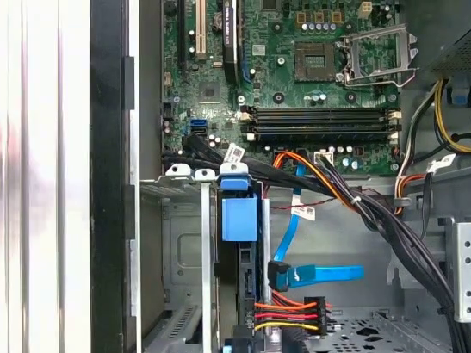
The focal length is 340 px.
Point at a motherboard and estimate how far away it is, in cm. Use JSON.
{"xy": [317, 52], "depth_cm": 35.5}
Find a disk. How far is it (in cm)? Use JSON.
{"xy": [237, 219], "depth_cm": 21.0}
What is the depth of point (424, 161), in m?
0.362
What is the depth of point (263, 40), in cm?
35.7
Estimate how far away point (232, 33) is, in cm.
28.6
